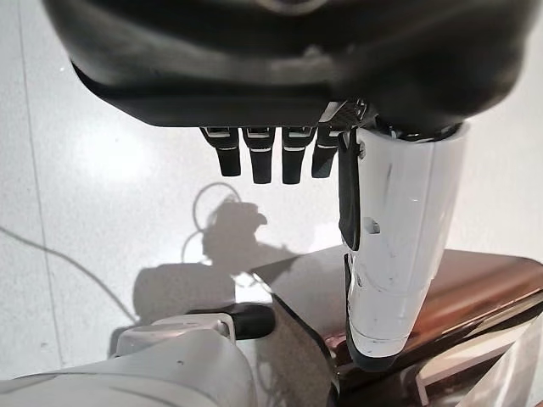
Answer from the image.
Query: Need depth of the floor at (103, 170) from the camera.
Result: Roughly 53.4 cm from the viewpoint.
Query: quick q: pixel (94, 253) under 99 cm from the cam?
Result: Yep
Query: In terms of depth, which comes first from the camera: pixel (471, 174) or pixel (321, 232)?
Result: I'd say pixel (321, 232).
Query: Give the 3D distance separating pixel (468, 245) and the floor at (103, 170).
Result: About 83.1 cm.
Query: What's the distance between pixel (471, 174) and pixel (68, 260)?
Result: approx 91.3 cm
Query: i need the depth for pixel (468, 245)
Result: That's 67.5 cm.
